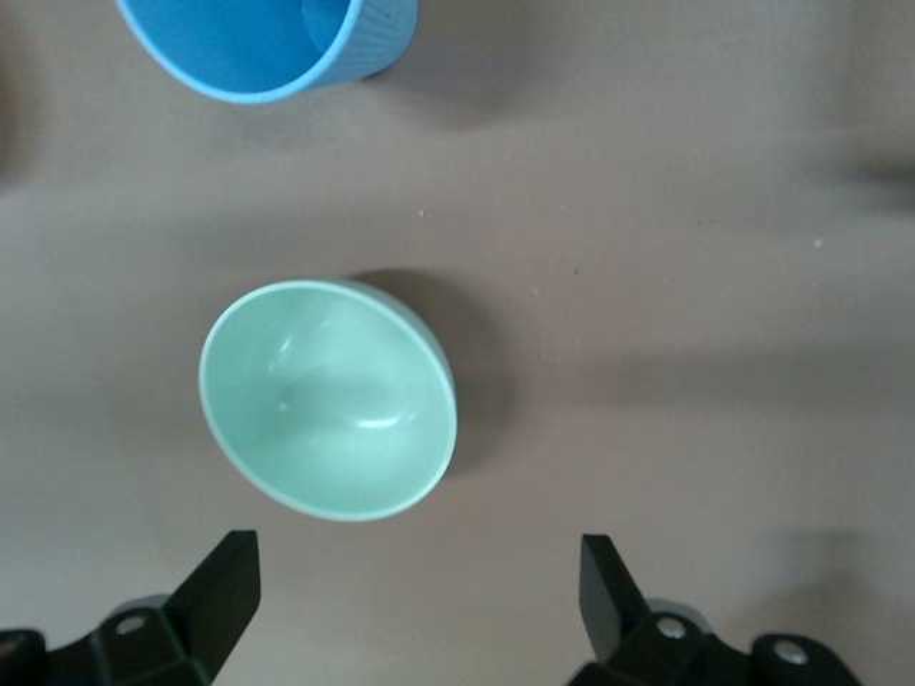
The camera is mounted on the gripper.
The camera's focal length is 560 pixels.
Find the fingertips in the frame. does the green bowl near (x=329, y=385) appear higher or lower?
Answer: higher
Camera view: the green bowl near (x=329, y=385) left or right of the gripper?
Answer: left
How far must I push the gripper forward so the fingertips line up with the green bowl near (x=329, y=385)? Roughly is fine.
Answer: approximately 17 cm
